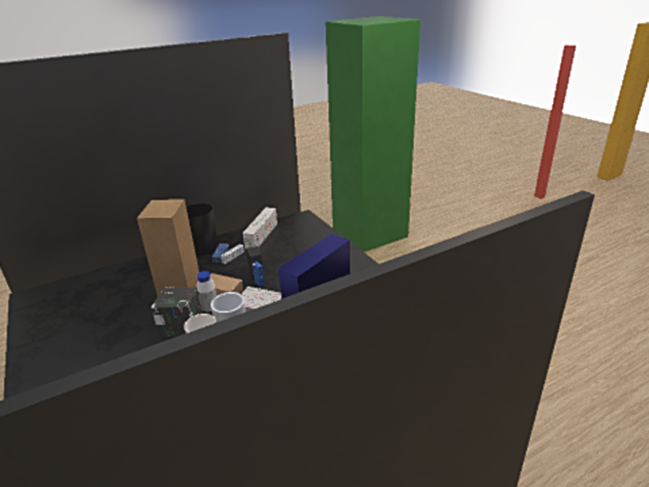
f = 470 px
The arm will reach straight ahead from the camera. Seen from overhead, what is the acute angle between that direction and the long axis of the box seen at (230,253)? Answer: 38 deg
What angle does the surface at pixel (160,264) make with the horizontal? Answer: 90 deg
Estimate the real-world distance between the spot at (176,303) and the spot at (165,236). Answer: 0.16 metres
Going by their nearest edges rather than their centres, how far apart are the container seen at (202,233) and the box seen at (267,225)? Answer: 0.08 metres
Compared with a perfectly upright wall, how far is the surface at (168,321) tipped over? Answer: 0 deg
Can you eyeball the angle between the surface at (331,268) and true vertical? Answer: 0 deg
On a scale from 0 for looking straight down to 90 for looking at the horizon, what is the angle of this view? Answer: 60 deg
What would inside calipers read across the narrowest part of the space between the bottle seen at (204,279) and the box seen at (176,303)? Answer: 0.02 metres
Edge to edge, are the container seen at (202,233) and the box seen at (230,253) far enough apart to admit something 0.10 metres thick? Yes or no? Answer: no
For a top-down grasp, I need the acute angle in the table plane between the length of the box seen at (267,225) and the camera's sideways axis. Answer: 73 deg
